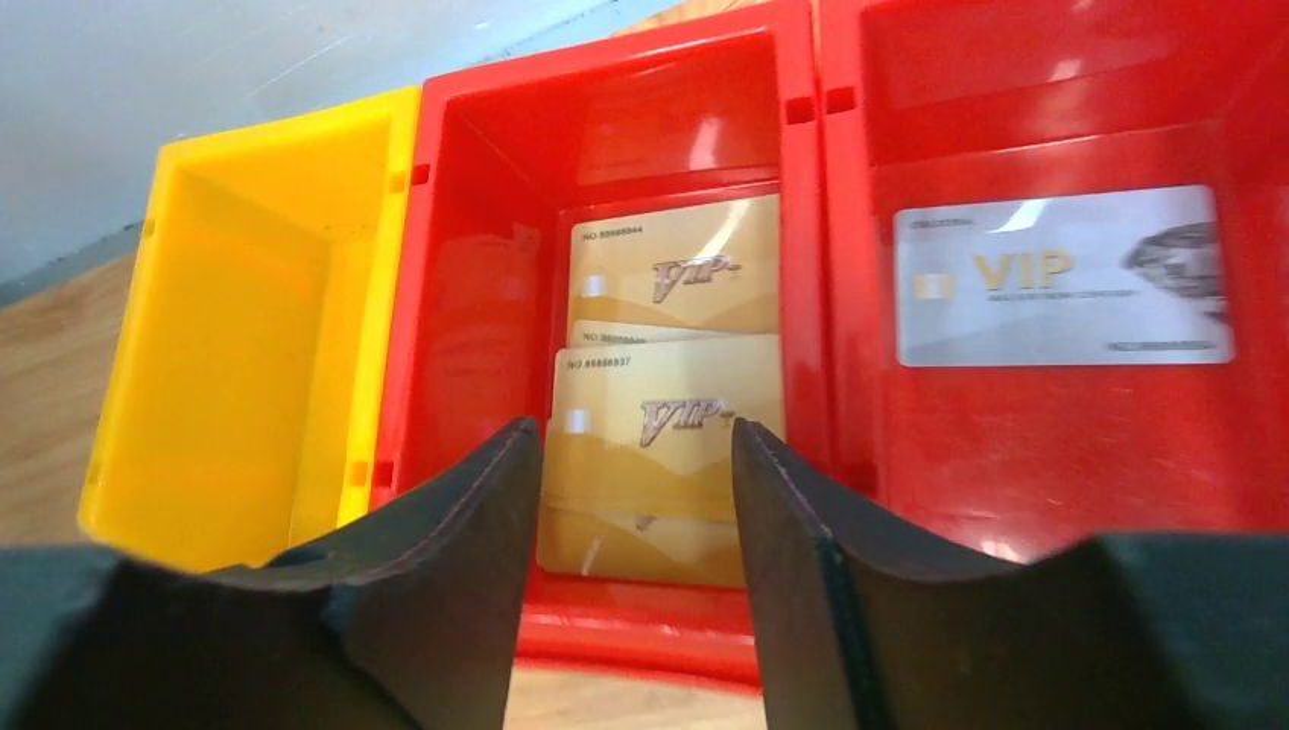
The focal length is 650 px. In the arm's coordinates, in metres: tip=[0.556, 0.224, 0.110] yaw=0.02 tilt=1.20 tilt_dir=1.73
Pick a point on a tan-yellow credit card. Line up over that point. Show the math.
Tan-yellow credit card: pixel (674, 266)
Spot straight below the gripper: (702, 479)
Offset right in the picture ≈ -0.008 m
Offset up in the picture ≈ 0.079 m
Picture right, in the arm's axes = (cos(yaw), sin(yaw)) = (cos(0.02), sin(0.02)) = (1.000, 0.020)
Picture up, in the arm's axes = (-sin(yaw), cos(yaw)) = (-0.020, 1.000)
Move = offset right × picture right + offset up × picture up = -0.008 × (1.000, 0.020) + 0.079 × (-0.020, 1.000) = (-0.010, 0.079) m
Target = tip + move = (0.556, 0.224) + (-0.010, 0.079) = (0.546, 0.303) m
Length of the move = √((-0.010)² + 0.079²) = 0.080 m
Lined up to begin with (within 0.02 m)? 0.080 ≥ 0.02, so no
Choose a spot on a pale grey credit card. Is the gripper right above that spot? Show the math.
Pale grey credit card: pixel (1072, 280)
Spot straight below the gripper: (702, 479)
Offset right in the picture ≈ 0.118 m
Offset up in the picture ≈ 0.055 m
Picture right, in the arm's axes = (cos(yaw), sin(yaw)) = (cos(0.02), sin(0.02)) = (1.000, 0.020)
Picture up, in the arm's axes = (-sin(yaw), cos(yaw)) = (-0.020, 1.000)
Move = offset right × picture right + offset up × picture up = 0.118 × (1.000, 0.020) + 0.055 × (-0.020, 1.000) = (0.117, 0.057) m
Target = tip + move = (0.556, 0.224) + (0.117, 0.057) = (0.673, 0.281) m
Length of the move = √(0.117² + 0.057²) = 0.130 m
Lined up (within 0.02 m)? 0.130 ≥ 0.02, so no
